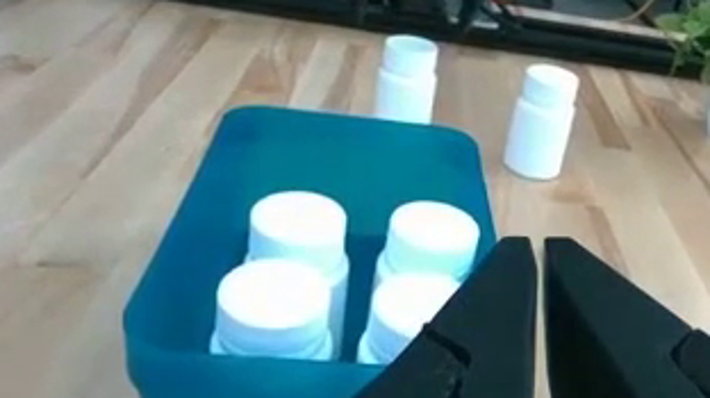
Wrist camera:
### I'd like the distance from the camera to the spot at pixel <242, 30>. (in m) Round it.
Around 0.67 m.

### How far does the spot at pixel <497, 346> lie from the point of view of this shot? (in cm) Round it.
Around 7 cm.

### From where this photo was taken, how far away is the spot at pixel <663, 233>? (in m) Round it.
Around 0.44 m.

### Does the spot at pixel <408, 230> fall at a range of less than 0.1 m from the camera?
No.

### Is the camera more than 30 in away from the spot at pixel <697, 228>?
No.

